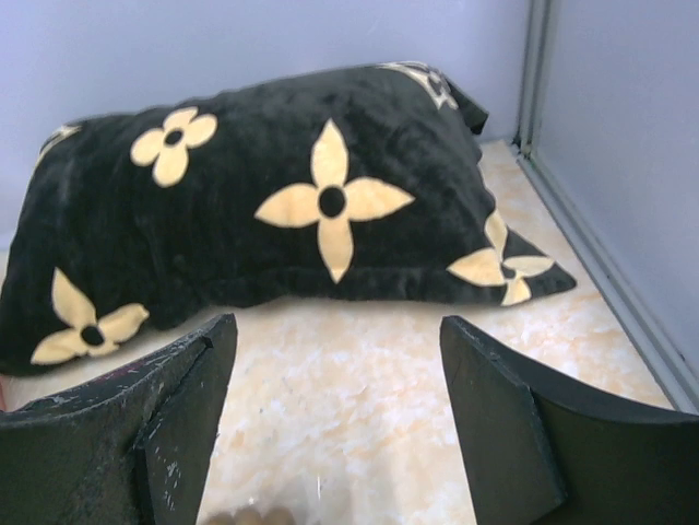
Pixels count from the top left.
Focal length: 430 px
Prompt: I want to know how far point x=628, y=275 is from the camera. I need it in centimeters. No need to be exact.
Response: around 50 centimeters

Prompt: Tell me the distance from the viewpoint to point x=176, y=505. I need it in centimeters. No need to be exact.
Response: around 10 centimeters

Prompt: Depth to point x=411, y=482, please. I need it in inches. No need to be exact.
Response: around 16 inches

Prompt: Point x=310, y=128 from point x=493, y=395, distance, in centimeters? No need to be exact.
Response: around 42 centimeters

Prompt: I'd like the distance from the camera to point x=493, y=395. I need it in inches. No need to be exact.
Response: around 4 inches

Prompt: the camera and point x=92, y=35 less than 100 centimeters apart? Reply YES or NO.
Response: YES

